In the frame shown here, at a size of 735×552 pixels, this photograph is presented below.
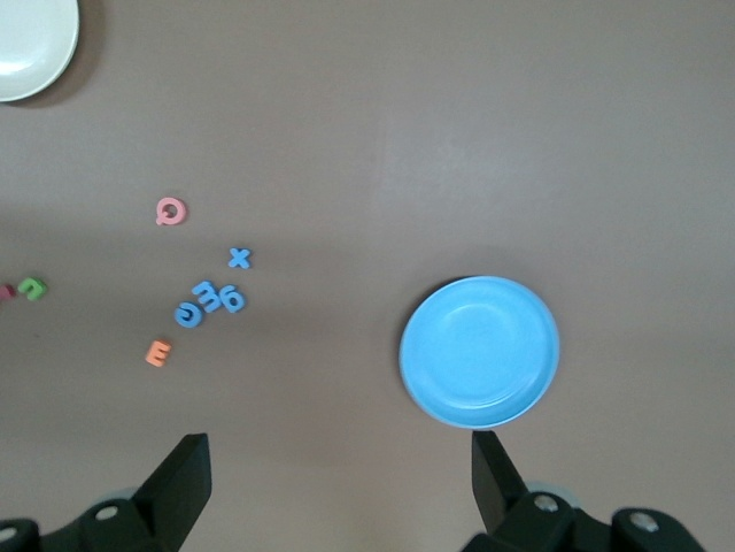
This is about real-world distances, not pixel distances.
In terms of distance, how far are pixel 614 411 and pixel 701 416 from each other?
119 millimetres

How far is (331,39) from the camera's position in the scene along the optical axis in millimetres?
519

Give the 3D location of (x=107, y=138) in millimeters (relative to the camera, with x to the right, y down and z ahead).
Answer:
(-319, -169, 534)

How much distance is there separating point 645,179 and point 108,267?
683 mm

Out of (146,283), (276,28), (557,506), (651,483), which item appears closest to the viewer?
(557,506)

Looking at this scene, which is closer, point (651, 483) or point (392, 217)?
point (392, 217)

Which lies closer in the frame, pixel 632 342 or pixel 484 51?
pixel 484 51

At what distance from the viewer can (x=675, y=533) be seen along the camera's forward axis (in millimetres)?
91

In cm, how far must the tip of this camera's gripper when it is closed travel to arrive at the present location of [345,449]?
46.8

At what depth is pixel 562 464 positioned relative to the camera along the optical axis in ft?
1.986

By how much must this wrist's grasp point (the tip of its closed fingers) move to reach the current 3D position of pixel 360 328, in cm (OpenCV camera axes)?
(-0.2, 0.5, 41.0)

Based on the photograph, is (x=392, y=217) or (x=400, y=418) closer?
(x=392, y=217)

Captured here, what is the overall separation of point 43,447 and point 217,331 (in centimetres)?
29.4

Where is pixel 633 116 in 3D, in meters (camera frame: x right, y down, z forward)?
(0.320, -0.196, 0.535)

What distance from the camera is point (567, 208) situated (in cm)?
55.3

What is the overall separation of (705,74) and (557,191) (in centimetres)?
21.9

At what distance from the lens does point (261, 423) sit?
1.944 feet

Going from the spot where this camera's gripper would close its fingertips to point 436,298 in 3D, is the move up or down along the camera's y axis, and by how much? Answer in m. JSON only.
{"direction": "up", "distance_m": 0.034}

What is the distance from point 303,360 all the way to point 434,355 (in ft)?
0.559

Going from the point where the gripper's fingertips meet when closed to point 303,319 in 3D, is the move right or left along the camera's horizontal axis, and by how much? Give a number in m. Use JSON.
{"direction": "left", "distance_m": 0.074}

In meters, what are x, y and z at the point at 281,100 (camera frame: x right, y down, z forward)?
(-0.105, -0.212, 0.529)

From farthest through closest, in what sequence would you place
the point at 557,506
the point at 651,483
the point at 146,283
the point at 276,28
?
the point at 651,483
the point at 146,283
the point at 276,28
the point at 557,506

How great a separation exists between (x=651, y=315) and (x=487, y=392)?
23.6cm

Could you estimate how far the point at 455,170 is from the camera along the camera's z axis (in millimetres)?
544

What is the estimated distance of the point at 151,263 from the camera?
55.8cm

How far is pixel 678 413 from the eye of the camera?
596 millimetres

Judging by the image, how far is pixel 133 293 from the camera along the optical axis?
0.564 meters
